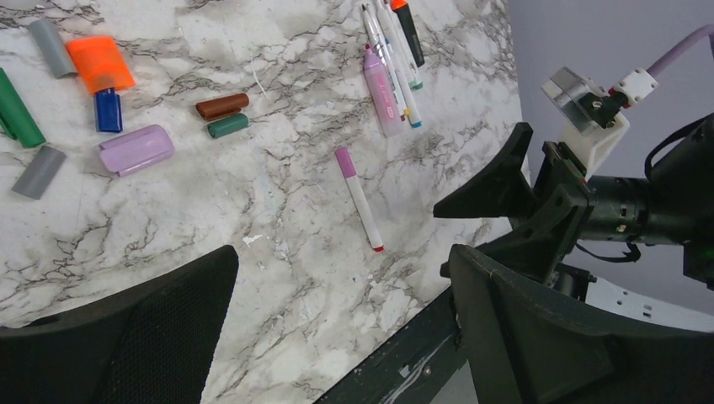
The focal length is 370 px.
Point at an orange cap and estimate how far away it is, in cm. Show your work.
Location: (95, 55)
Edge pixels: (79, 74), (120, 54)
Size in pixels = √((120 - 79)² + (74 - 54)²) = 46 px
Actual size ≈ 2.6 cm
Distance = focal length × actual size / size in pixels = 370 × 2.6 / 46 = 20.9 cm
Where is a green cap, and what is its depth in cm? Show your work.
Location: (231, 124)
Edge pixels: (209, 132), (248, 118)
Size in pixels = √((248 - 209)² + (132 - 118)²) = 41 px
Actual size ≈ 3.2 cm
Distance = focal length × actual size / size in pixels = 370 × 3.2 / 41 = 28.9 cm
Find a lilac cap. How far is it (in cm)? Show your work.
Location: (135, 151)
Edge pixels: (130, 133), (142, 168)
Size in pixels = √((142 - 130)² + (168 - 133)²) = 37 px
Actual size ≈ 2.3 cm
Distance = focal length × actual size / size in pixels = 370 × 2.3 / 37 = 23.0 cm
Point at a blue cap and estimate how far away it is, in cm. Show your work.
Location: (108, 103)
Edge pixels: (106, 89), (109, 131)
Size in pixels = √((109 - 106)² + (131 - 89)²) = 42 px
Actual size ≈ 2.6 cm
Distance = focal length × actual size / size in pixels = 370 × 2.6 / 42 = 22.9 cm
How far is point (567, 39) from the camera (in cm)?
65.4
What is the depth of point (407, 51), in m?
0.441
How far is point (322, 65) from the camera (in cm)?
36.4
